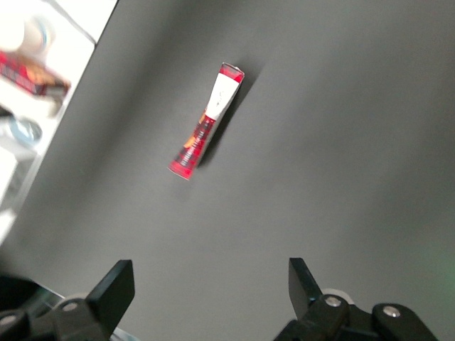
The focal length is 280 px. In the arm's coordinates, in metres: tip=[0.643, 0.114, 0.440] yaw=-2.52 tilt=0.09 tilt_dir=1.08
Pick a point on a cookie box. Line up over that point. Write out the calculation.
Cookie box: pixel (207, 122)
Going straight down, the gripper lands at: (238, 157)
Offset right in the picture ~ -0.049 m
Offset up in the picture ~ 0.076 m
Picture right, in the arm's axes = (cos(yaw), sin(yaw)) = (cos(-2.52), sin(-2.52)) = (-0.813, -0.582)
Picture up, in the arm's axes = (-sin(yaw), cos(yaw)) = (0.582, -0.813)
Move = offset right * picture right + offset up * picture up = -0.049 * (-0.813, -0.582) + 0.076 * (0.582, -0.813) = (0.084, -0.033) m
Goal = tip + move = (0.643, 0.114) + (0.084, -0.033) = (0.727, 0.081) m
Length of the move = sqrt(0.084**2 + (-0.033)**2) = 0.090 m
Lined up already (within 0.02 m)? 0.090 >= 0.02, so no
